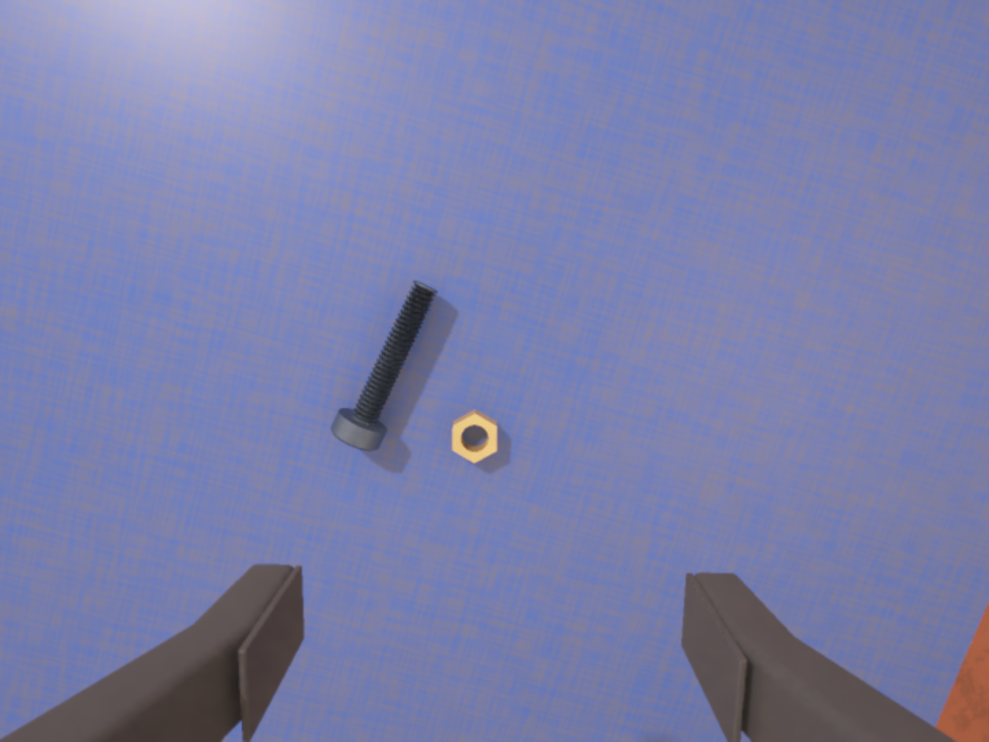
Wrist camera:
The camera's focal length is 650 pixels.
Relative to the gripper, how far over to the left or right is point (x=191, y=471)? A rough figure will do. 14 cm to the left
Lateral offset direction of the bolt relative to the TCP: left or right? left
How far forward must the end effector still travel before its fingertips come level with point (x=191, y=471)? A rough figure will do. roughly 16 cm
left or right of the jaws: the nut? left
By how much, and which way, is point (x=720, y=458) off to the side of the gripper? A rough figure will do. 10 cm to the right
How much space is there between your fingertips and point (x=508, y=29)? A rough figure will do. roughly 24 cm
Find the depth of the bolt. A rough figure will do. roughly 28 cm
